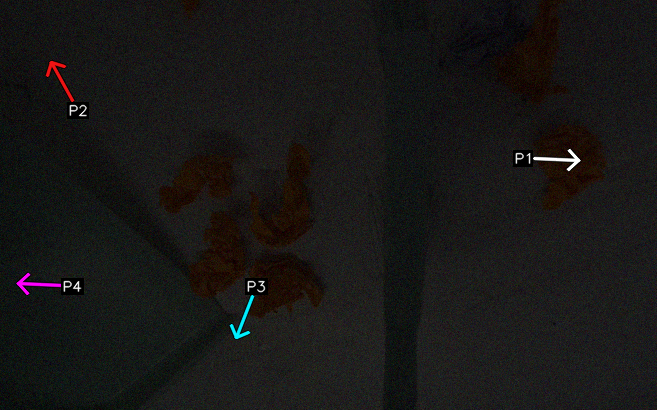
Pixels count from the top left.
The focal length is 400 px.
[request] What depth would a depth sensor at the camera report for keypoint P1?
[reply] 186 mm
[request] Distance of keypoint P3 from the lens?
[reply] 244 mm
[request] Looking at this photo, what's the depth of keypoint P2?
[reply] 237 mm
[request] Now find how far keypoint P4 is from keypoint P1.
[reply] 300 mm
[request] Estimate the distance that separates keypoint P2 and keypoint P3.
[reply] 163 mm
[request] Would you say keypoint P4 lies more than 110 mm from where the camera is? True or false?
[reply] True
